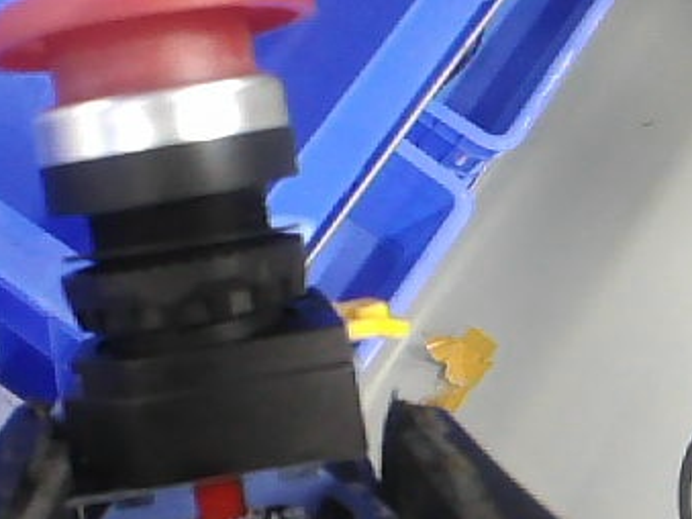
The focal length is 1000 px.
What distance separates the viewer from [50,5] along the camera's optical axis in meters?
0.097

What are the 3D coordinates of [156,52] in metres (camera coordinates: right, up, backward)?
(-0.019, 0.021, -0.100)

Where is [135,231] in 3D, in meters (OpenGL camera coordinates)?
(-0.022, 0.003, -0.102)

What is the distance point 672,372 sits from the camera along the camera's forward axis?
130.0cm

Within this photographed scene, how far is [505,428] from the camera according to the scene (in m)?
1.243

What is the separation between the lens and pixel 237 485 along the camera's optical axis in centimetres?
10.5

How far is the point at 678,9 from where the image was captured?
152.9 cm

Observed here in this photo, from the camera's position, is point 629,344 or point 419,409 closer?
point 419,409

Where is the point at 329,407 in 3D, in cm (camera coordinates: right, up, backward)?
(-0.2, -1.5, -10.5)

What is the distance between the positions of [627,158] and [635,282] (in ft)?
0.596

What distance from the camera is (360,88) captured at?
26.2 centimetres

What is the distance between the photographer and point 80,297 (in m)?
0.104

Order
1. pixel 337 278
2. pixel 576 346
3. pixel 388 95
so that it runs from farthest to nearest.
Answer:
pixel 576 346
pixel 337 278
pixel 388 95

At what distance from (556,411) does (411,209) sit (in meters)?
0.418

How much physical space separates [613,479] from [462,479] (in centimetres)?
119.8

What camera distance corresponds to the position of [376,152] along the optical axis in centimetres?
27.5

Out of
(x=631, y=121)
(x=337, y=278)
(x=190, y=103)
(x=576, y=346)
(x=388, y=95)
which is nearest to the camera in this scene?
(x=190, y=103)

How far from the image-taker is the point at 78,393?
10.7 centimetres

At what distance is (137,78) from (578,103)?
139.6cm

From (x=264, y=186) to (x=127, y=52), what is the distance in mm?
21

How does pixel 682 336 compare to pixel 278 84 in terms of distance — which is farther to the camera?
pixel 682 336

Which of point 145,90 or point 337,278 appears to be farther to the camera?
point 337,278
